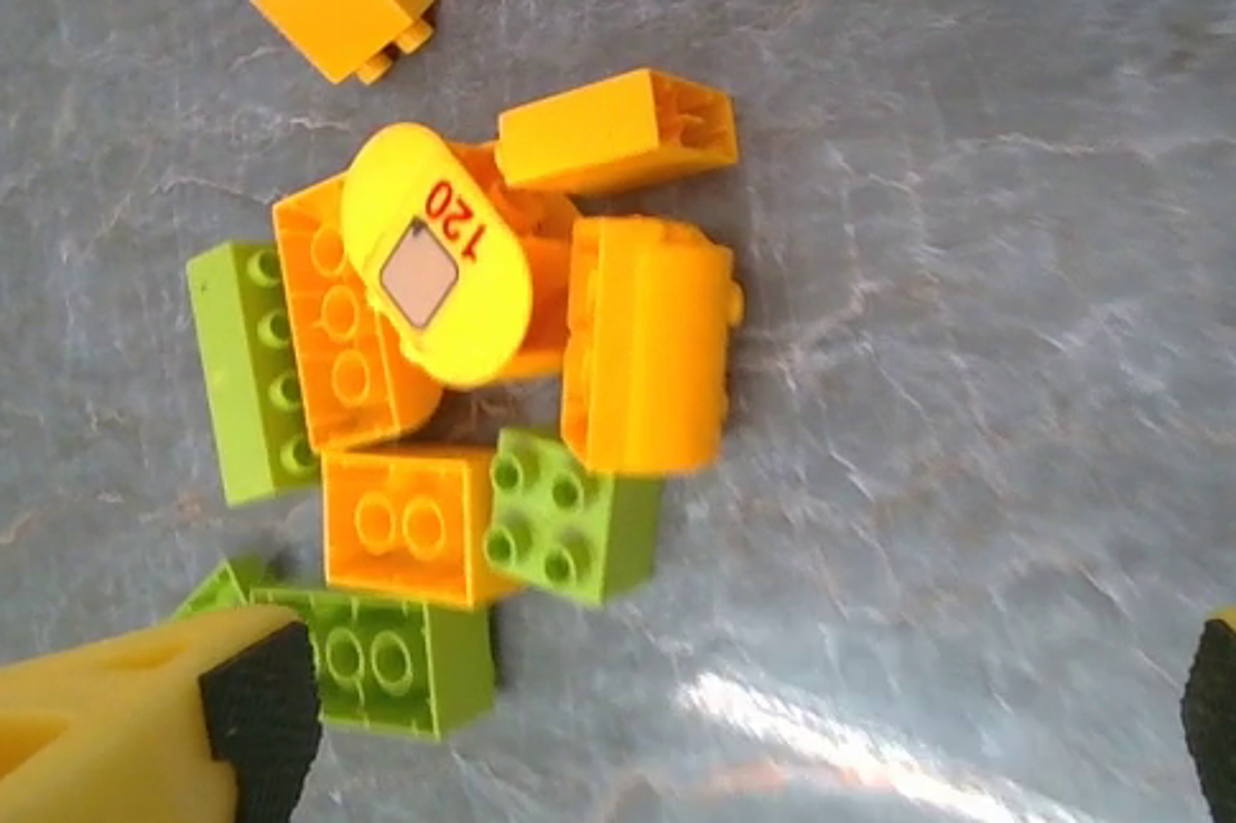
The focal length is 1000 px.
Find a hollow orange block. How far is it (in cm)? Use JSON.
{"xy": [406, 513], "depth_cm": 22.9}
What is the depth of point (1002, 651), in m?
0.186
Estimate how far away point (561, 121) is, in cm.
19.7
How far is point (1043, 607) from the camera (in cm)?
18.2
